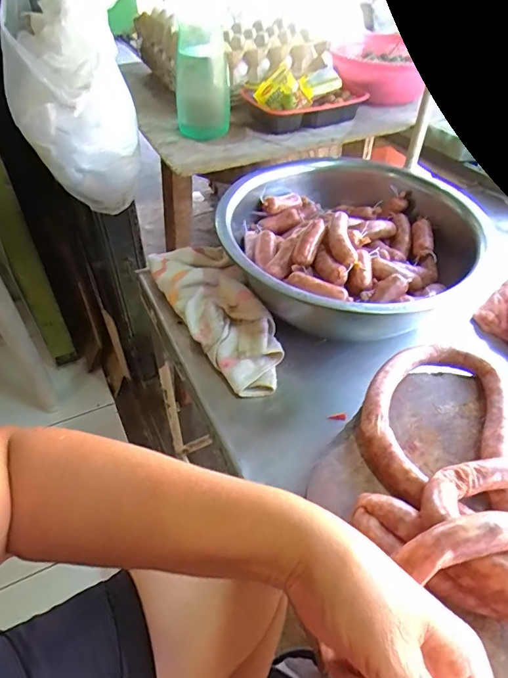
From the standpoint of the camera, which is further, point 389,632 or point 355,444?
point 355,444

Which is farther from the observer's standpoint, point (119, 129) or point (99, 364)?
point (99, 364)

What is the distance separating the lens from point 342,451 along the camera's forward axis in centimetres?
41.7

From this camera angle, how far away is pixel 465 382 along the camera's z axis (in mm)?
484

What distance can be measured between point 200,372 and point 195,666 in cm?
32.1

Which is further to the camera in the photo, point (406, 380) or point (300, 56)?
point (300, 56)

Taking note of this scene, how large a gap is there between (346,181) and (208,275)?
0.328 m

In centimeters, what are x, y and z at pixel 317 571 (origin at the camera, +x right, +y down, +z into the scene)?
(3.1, 11.3, 22.4)

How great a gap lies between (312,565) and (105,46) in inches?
29.17

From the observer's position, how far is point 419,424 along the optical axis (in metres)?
0.444

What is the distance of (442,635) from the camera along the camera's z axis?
21.1cm

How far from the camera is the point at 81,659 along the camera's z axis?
15.55 inches

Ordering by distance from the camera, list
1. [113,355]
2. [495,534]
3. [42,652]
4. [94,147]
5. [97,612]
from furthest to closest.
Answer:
[113,355] > [94,147] > [97,612] > [42,652] > [495,534]

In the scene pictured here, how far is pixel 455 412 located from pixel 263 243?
35.7 centimetres

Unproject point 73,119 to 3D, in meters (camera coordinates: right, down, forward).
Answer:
(-0.268, -0.327, 0.684)

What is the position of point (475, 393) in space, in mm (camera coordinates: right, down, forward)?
(228, 56, 472)

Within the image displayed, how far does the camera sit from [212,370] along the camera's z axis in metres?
0.609

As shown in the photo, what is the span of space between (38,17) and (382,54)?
0.655 meters

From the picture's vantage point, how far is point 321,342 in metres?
0.655

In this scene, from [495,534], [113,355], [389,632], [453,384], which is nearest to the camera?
[389,632]

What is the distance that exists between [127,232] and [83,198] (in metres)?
0.255

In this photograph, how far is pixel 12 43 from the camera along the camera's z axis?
27.77 inches

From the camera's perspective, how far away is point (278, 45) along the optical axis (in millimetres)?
842
